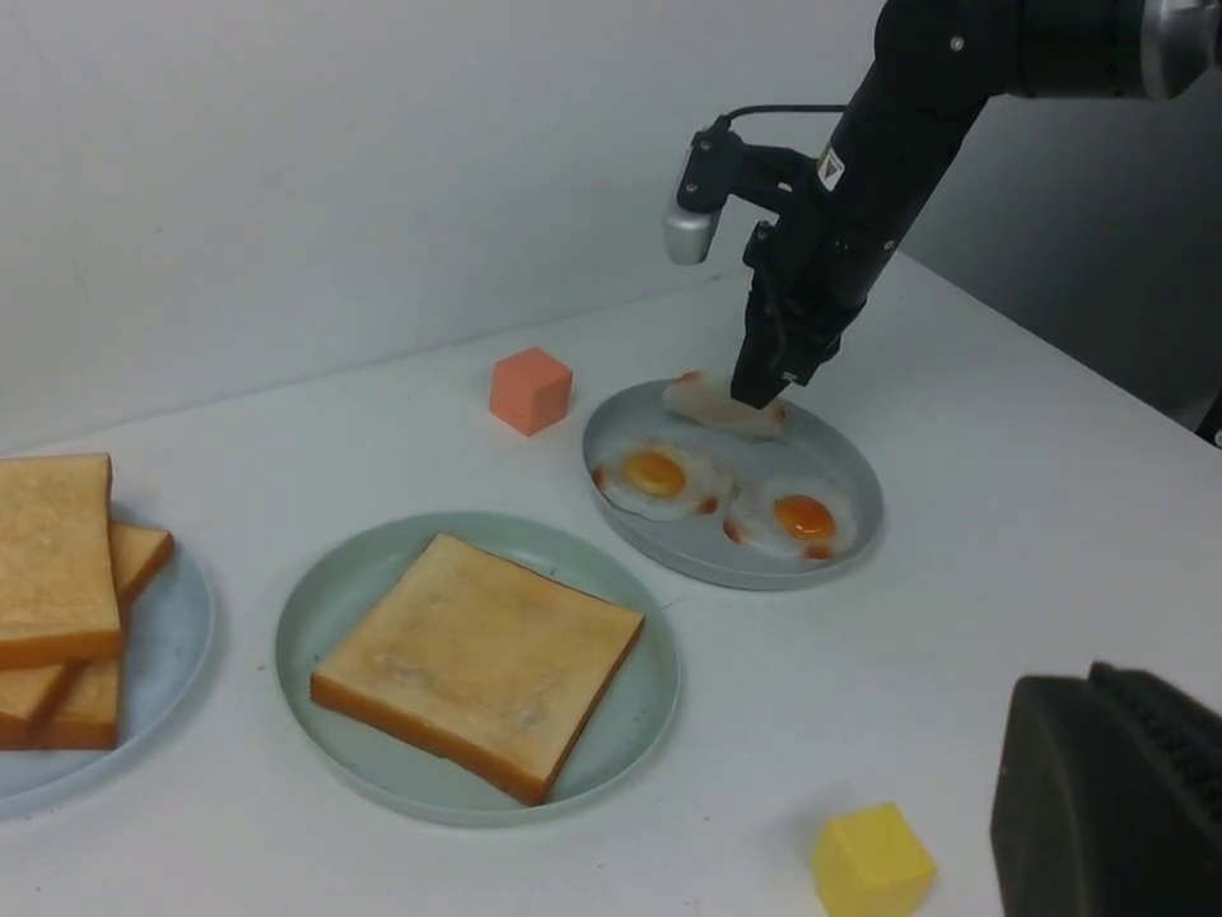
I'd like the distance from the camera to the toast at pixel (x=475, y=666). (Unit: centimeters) 54.2
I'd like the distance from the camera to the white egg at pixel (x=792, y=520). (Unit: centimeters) 69.5
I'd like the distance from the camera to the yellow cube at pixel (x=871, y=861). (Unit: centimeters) 47.9
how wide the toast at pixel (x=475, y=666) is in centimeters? 11.8
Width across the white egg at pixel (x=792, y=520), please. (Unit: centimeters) 8.1
